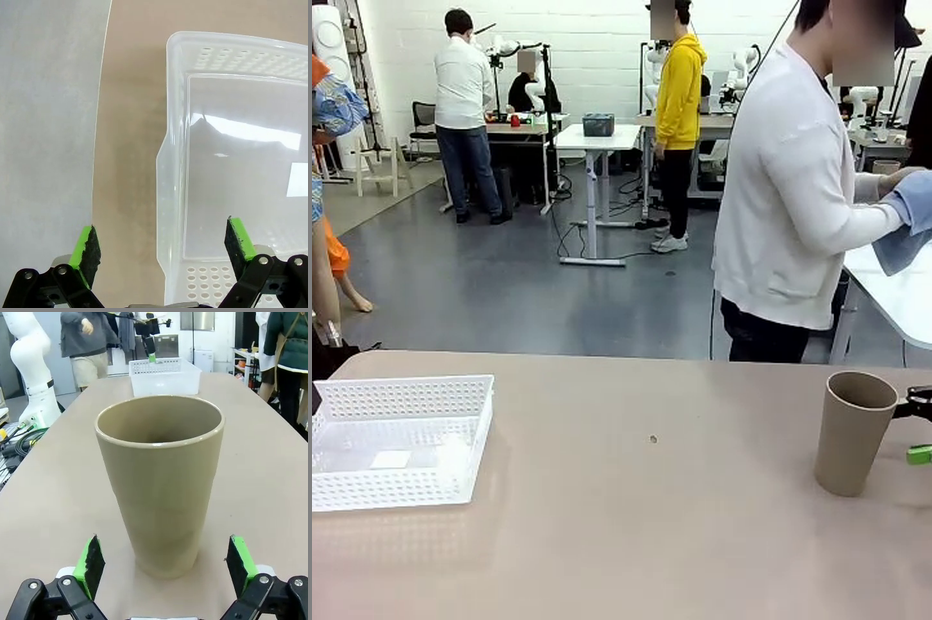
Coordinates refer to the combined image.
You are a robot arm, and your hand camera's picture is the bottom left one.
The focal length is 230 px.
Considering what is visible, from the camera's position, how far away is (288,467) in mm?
349

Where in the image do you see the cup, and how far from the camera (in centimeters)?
(160,479), 12.9 centimeters

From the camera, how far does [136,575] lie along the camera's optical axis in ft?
0.719

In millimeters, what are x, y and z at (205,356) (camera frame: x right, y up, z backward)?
(803, 1771, -3404)

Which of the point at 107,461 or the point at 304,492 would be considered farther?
the point at 304,492

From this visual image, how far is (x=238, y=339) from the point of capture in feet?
11.085

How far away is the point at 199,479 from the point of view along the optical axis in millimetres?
140

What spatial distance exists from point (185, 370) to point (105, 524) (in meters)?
0.708

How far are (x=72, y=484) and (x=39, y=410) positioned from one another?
0.596 m

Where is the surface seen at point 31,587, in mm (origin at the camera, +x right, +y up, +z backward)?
(-55, -53, -83)

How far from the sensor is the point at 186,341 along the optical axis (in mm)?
3464

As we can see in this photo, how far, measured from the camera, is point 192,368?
0.739m

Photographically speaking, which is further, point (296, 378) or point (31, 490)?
point (296, 378)

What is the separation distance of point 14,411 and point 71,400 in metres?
1.032

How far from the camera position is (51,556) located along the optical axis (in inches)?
9.47

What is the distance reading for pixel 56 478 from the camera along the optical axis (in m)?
0.368

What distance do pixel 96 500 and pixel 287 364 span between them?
5.744ft

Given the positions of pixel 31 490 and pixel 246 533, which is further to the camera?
pixel 31 490
